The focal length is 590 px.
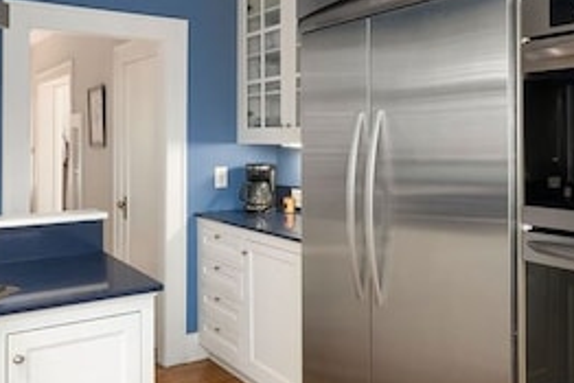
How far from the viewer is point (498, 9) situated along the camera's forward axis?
1726 mm

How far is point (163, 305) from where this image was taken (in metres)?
3.68

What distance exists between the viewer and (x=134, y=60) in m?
3.90

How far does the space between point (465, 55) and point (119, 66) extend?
2903 mm

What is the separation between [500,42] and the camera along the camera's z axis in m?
1.73

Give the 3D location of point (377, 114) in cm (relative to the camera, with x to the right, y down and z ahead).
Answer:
(32, -29, 214)

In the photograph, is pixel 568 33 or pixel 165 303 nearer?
pixel 568 33

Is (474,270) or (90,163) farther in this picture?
(90,163)

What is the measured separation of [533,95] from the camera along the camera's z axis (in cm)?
169

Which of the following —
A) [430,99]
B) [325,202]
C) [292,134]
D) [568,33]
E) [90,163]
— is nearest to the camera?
[568,33]

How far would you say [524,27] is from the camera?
169 centimetres

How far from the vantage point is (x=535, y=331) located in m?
1.76

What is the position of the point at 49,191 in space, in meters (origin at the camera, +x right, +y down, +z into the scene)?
(-2.61, -0.02, 6.32)

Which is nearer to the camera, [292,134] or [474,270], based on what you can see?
[474,270]

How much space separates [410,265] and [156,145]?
6.99ft

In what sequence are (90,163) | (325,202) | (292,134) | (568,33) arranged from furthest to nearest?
(90,163) → (292,134) → (325,202) → (568,33)

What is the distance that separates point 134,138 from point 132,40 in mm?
688

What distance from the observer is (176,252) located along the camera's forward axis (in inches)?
143

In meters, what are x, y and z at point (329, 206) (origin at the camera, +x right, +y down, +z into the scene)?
(0.17, 0.05, 2.40)

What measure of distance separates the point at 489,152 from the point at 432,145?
0.21 m

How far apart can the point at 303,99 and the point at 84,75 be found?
10.2 feet

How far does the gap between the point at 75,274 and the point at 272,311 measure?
1296mm

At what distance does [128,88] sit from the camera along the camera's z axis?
13.2 ft
